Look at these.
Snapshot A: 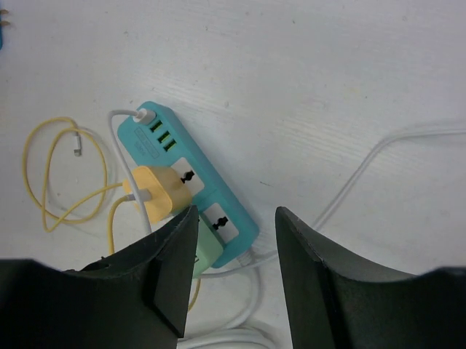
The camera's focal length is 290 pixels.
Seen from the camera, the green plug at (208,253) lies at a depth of 20.6 centimetres.
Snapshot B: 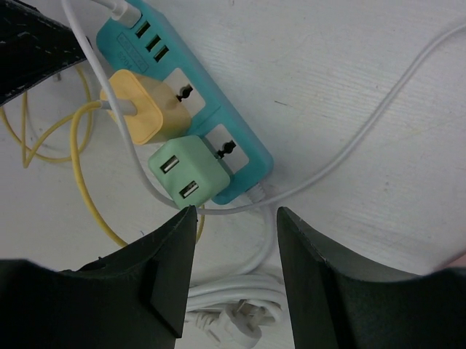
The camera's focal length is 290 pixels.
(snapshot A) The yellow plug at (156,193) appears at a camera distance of 21.0 centimetres.
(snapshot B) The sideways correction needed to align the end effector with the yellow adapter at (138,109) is 5.6 centimetres to the left.
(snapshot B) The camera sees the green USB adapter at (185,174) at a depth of 16.0 centimetres.
